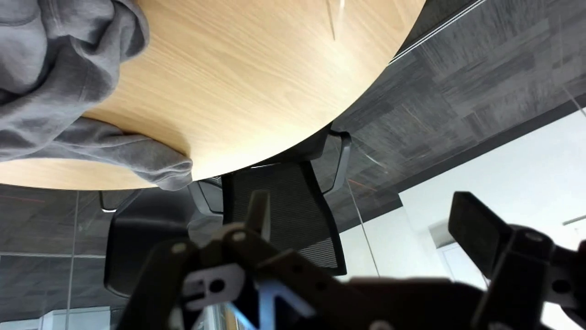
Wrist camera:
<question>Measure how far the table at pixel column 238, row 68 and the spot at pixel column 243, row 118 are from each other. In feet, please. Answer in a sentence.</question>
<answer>The Euclidean distance from the table at pixel column 238, row 68 to the spot at pixel column 243, row 118 measures 0.5 feet.</answer>
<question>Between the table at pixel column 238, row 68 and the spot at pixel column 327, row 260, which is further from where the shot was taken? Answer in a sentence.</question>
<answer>Of the spot at pixel column 327, row 260 and the table at pixel column 238, row 68, the more distant from the viewpoint is the spot at pixel column 327, row 260.</answer>
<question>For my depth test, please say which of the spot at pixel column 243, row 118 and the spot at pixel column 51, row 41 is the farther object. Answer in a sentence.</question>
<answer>Seen from the camera, of the spot at pixel column 243, row 118 and the spot at pixel column 51, row 41 the further one is the spot at pixel column 243, row 118.</answer>
